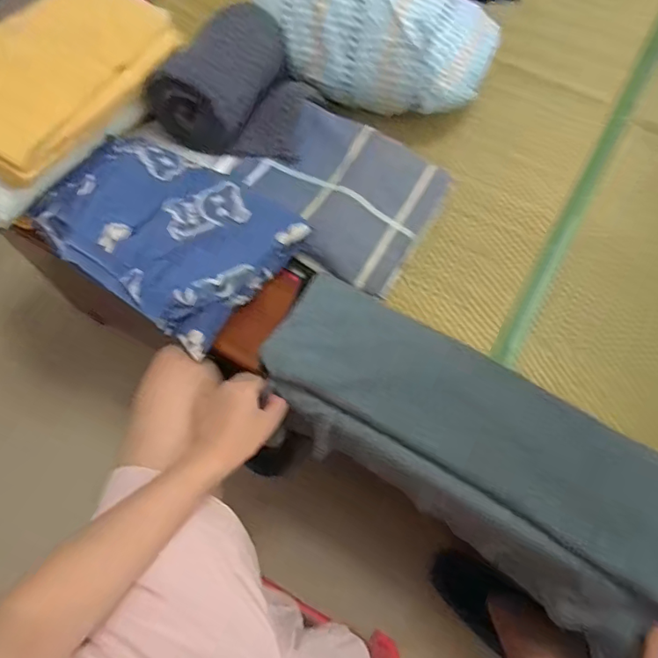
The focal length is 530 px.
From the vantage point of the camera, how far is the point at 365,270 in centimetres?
62.4

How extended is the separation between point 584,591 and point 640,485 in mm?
116

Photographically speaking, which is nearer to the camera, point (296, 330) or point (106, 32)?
point (296, 330)

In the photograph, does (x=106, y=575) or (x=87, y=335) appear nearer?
(x=106, y=575)

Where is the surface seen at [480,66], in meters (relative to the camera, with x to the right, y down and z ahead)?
(0.194, -0.338, 0.693)

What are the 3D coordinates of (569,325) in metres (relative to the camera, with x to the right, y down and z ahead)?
(0.284, -0.004, 0.648)

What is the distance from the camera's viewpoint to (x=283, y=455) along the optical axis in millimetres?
1030

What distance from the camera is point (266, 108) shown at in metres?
0.709

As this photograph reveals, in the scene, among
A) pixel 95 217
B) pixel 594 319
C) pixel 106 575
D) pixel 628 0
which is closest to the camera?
pixel 106 575

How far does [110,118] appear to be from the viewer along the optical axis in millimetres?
627

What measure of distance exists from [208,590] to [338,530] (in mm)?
603

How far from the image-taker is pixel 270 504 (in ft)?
3.399

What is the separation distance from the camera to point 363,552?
3.358 feet

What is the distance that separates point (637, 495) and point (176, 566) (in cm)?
43.8

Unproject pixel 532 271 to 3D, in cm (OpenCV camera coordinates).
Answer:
(24.9, -7.1, 66.9)

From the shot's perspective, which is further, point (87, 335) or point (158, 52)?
point (87, 335)

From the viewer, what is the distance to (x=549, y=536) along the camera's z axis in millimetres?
544

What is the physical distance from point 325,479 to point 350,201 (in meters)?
0.594

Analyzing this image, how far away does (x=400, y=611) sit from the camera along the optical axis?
3.233 feet

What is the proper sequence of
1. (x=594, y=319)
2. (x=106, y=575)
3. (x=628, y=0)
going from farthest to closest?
1. (x=628, y=0)
2. (x=594, y=319)
3. (x=106, y=575)

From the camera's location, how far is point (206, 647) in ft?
1.439

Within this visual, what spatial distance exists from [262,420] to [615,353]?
423mm

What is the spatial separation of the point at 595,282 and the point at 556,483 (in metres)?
0.259
